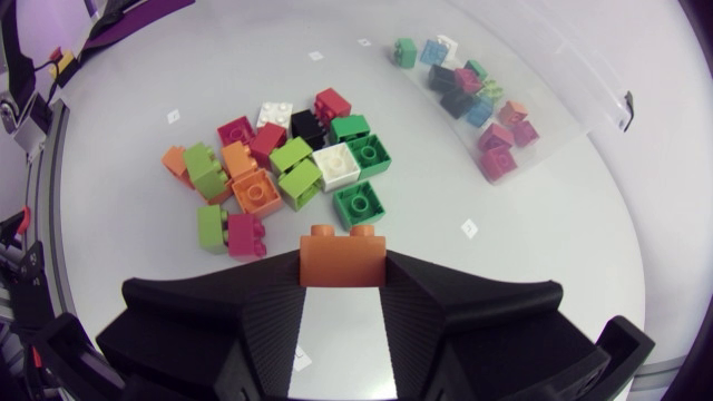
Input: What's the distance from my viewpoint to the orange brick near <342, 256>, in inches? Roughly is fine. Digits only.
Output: 3
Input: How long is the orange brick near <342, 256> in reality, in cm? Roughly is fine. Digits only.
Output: 3
